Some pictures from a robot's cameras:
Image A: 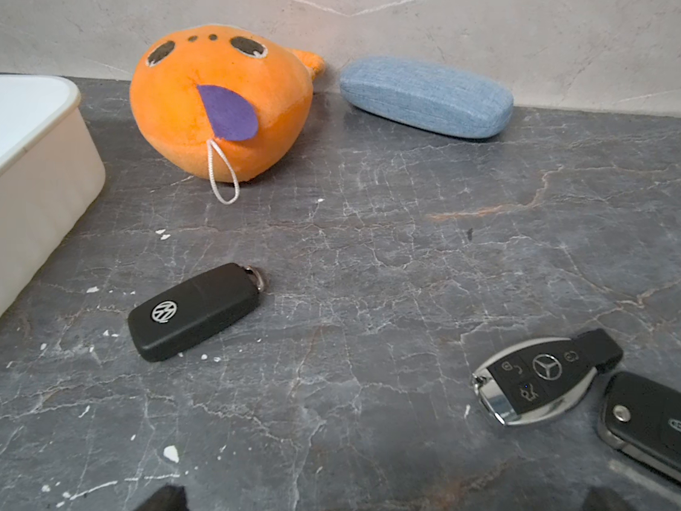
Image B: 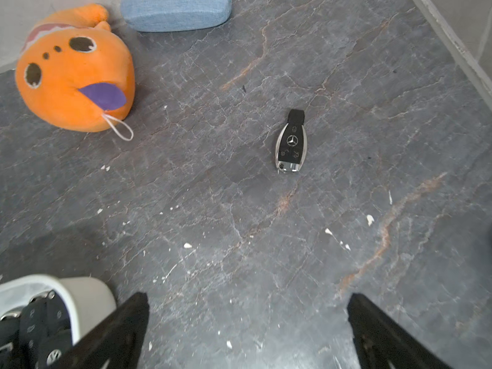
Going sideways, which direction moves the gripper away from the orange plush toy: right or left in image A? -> right
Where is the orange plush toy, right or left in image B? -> left
